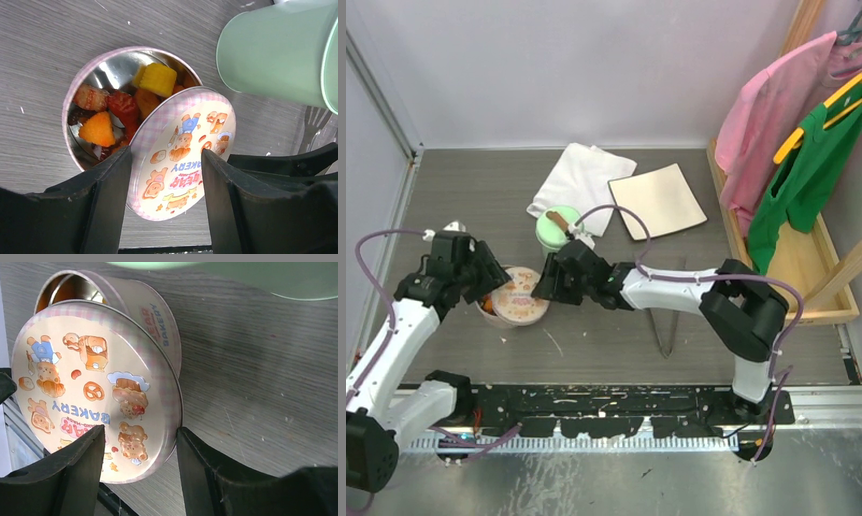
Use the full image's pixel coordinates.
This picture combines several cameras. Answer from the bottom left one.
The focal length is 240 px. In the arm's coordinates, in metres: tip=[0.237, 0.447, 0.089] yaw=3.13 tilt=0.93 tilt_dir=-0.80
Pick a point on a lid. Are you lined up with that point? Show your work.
Lid: pixel (92, 376)
Where the gripper would land if lowered straight down: (139, 431)
Offset right in the picture ≈ -0.022 m
Offset up in the picture ≈ 0.034 m
Picture right, in the arm's axes = (cos(yaw), sin(yaw)) = (cos(3.13), sin(3.13)) = (-1.000, 0.012)
Picture up, in the arm's axes = (-sin(yaw), cos(yaw)) = (-0.012, -1.000)
Move = offset right * picture right + offset up * picture up = -0.022 * (-1.000, 0.012) + 0.034 * (-0.012, -1.000) = (0.022, -0.034) m
Goal = tip + move = (0.237, 0.447) + (0.022, -0.034) = (0.259, 0.413) m
Length of the move = sqrt(0.022^2 + (-0.034)^2) = 0.040 m
Lined up (within 0.02 m)? 0.040 >= 0.02, so no
